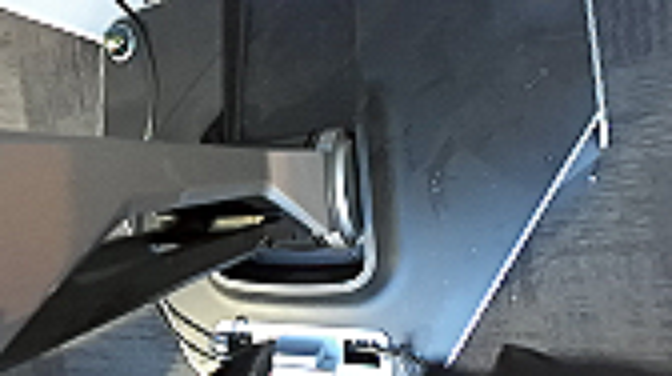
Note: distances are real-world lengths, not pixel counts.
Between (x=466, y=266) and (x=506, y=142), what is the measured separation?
0.436ft

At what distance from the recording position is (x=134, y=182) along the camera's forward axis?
14.3cm

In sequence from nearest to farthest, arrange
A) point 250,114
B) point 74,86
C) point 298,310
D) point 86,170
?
point 86,170
point 298,310
point 250,114
point 74,86

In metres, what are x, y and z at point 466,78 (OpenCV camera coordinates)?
(0.148, -0.120, 0.369)

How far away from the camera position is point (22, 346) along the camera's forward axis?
4.31 inches

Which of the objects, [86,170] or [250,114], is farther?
[250,114]

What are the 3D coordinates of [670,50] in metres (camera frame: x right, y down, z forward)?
(0.498, -0.204, 0.502)

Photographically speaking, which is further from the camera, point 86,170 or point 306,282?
point 306,282

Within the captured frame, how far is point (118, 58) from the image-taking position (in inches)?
20.73

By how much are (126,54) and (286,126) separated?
28.1cm

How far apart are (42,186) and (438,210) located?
0.34 m

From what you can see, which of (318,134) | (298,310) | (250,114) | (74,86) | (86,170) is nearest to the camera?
(86,170)

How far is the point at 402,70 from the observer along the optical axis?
0.39m

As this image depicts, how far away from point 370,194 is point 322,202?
7.8cm

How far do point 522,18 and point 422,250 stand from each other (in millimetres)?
260

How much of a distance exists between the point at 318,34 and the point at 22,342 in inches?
17.65

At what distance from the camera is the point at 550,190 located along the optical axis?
337 mm

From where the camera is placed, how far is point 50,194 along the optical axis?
11.4 centimetres

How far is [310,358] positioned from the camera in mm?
397

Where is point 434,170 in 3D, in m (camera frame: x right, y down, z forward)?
(0.116, -0.022, 0.375)

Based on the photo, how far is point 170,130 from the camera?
0.50m

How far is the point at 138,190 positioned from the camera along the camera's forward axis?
145 mm

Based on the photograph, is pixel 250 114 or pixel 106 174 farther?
pixel 250 114
